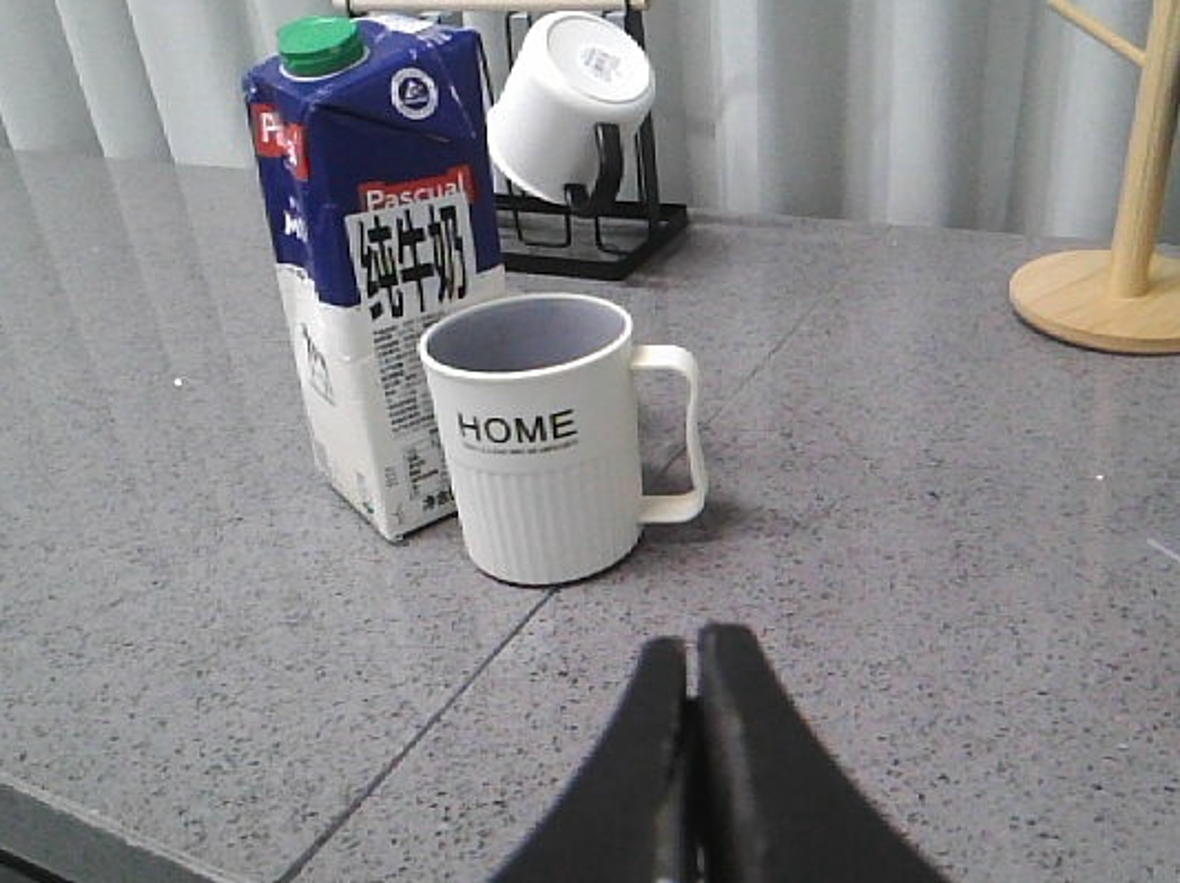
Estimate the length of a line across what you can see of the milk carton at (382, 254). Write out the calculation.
Real size ~ 20.7 cm
Opposite edges: (356, 20), (413, 528)
Size in the image = sqrt((413 - 356)**2 + (528 - 20)**2) = 511 px
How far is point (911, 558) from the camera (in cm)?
44.3
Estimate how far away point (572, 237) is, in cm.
80.5
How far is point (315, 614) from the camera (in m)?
0.431
